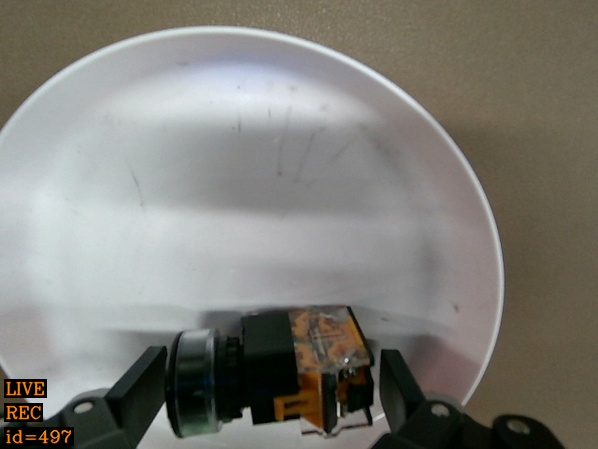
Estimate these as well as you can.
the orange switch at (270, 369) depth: 11.9 cm
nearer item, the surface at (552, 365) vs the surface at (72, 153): the surface at (72, 153)
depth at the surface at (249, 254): 13.8 cm
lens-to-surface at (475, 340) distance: 13.1 cm
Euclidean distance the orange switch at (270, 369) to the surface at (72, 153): 9.9 cm
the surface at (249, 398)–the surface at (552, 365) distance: 12.7 cm
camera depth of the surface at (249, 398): 11.8 cm
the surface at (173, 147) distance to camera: 12.4 cm
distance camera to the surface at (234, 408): 11.9 cm
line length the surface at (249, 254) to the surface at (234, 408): 5.3 cm
